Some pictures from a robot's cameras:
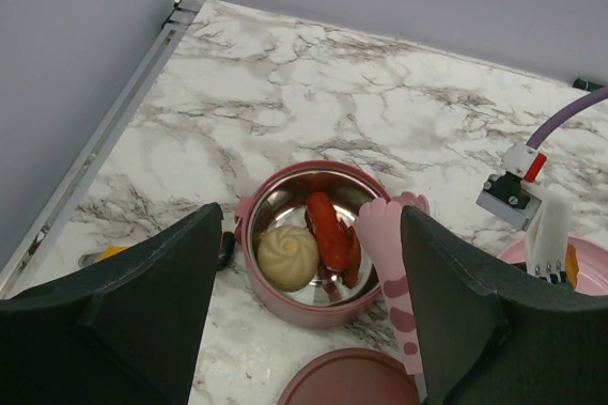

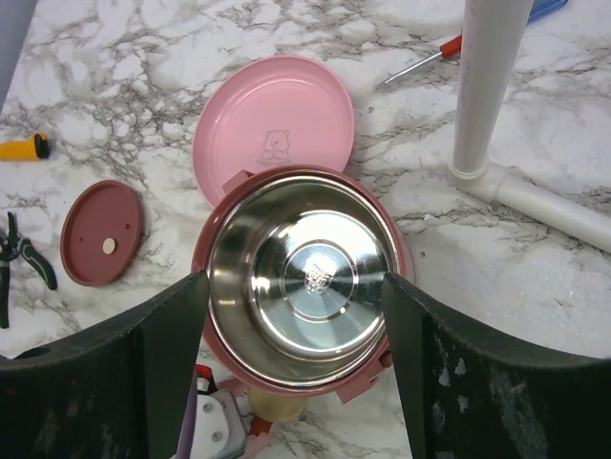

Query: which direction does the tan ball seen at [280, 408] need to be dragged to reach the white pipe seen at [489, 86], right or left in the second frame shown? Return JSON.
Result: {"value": "right"}
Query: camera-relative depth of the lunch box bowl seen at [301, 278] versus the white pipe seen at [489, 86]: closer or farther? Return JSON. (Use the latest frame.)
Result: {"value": "farther"}
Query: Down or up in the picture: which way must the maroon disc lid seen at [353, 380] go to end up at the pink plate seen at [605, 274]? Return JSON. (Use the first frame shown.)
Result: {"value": "up"}
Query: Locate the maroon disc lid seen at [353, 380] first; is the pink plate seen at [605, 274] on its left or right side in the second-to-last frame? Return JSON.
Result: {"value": "right"}
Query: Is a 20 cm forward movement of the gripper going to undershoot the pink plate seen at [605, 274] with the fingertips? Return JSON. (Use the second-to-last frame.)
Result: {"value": false}
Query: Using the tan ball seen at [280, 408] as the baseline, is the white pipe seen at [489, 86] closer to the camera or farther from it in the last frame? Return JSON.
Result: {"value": "closer"}
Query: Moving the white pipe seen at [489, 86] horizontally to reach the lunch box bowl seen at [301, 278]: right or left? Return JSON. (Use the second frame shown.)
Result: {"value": "left"}
